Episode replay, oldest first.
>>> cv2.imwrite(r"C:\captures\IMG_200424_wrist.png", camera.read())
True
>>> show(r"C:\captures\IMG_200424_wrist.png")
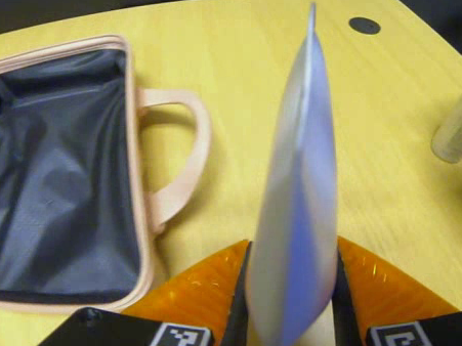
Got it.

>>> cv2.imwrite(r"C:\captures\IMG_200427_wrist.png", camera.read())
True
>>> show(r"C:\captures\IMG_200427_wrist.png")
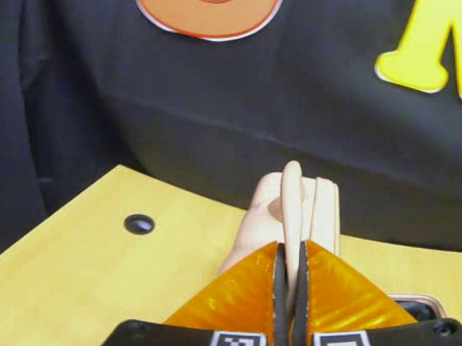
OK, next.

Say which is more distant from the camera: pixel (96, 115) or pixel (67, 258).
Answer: Pixel (96, 115)
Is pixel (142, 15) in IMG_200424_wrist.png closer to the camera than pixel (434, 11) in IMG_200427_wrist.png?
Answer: No
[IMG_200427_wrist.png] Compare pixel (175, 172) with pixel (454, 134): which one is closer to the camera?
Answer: Pixel (454, 134)
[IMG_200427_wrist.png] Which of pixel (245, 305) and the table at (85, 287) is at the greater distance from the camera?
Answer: The table at (85, 287)
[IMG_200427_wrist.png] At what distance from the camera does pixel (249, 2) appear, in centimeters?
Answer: 42.5 cm
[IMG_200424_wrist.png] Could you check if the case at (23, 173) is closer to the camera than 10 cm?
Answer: No
